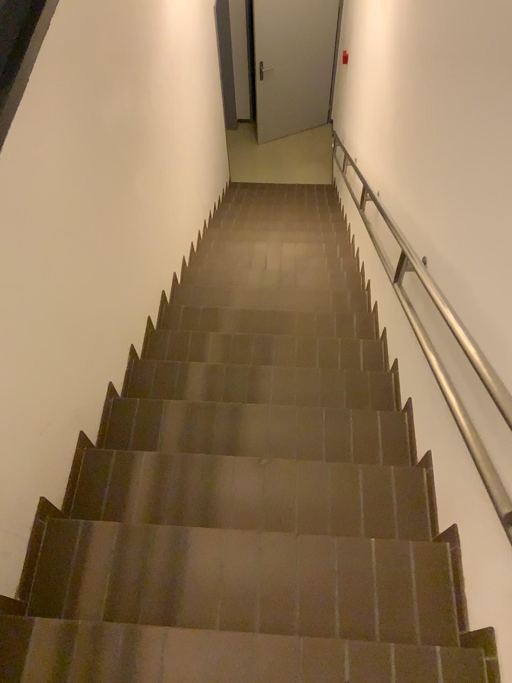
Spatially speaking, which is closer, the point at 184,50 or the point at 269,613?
the point at 269,613

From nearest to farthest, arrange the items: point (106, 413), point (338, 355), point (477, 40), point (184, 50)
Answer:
point (477, 40)
point (106, 413)
point (338, 355)
point (184, 50)

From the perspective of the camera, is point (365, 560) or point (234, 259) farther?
point (234, 259)

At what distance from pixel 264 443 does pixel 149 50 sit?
196 cm

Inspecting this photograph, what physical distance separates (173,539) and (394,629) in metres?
0.64

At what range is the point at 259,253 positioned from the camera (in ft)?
13.7

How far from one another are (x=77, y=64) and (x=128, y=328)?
1.11 metres

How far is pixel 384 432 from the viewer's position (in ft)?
7.13

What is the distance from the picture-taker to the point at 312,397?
2.40 metres

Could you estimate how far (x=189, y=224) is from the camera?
405 cm

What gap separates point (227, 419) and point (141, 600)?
815 mm

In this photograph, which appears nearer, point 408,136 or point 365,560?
point 365,560

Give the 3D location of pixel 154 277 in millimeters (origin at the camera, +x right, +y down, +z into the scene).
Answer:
(-540, -308, 3043)

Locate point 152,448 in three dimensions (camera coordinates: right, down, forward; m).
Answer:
(-0.38, 0.42, 2.08)

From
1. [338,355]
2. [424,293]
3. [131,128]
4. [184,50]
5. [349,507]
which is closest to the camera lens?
[349,507]

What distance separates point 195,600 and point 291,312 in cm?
192

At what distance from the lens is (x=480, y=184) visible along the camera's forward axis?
144 centimetres

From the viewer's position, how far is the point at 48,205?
5.33ft

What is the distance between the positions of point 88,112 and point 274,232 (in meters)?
2.84

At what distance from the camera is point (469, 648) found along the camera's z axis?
131 centimetres

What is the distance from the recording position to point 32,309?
1.54 metres

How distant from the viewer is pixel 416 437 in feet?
6.39

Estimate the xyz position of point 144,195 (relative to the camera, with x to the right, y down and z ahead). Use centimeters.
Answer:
(-54, -68, 273)
